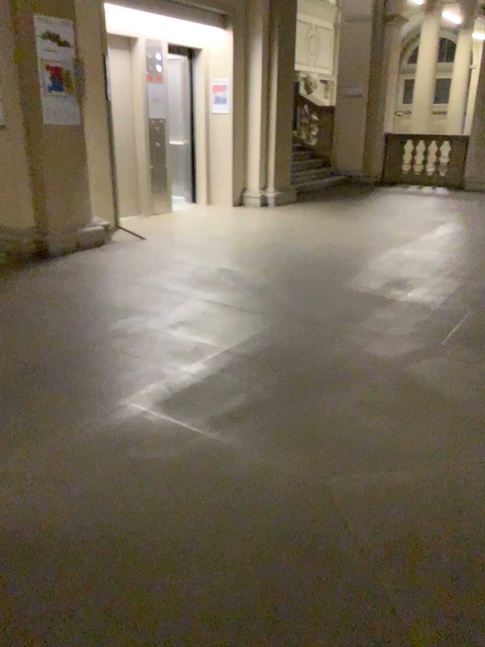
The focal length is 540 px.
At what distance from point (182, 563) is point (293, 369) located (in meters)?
1.43

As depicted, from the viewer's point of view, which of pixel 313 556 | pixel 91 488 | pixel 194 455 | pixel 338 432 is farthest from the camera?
pixel 338 432

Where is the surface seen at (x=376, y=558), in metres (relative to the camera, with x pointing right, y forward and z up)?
(0.41, 1.65, -0.74)

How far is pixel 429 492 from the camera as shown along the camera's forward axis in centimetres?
196

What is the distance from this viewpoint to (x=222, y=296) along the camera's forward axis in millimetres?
4078

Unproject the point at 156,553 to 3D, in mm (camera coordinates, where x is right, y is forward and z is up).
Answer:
(-260, 1660, -725)

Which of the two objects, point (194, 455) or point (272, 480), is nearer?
point (272, 480)

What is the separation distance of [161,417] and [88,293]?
197cm

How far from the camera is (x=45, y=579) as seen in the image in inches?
61.5

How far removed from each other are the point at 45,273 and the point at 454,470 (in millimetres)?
3746

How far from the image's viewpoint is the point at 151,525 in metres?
1.77

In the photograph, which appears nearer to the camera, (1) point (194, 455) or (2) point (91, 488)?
(2) point (91, 488)

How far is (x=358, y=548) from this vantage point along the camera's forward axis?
169 centimetres

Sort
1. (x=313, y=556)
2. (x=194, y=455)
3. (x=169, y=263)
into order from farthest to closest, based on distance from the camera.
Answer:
(x=169, y=263) → (x=194, y=455) → (x=313, y=556)

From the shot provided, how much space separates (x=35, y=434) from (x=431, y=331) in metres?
2.41

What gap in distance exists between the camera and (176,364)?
2947 millimetres

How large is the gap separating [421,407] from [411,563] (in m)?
1.01

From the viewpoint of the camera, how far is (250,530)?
176cm

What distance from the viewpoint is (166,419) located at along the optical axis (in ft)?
7.89

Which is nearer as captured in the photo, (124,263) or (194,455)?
(194,455)

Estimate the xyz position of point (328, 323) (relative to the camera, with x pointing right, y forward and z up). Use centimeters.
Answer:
(57, 354, -5)

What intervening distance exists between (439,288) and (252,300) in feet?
5.04

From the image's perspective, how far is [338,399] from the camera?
2.59 meters
